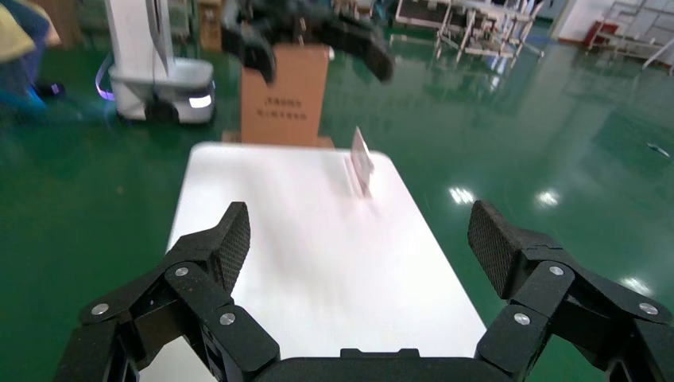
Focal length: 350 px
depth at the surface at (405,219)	0.826m
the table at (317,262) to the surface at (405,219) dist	0.252m
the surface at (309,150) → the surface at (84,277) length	1.055m
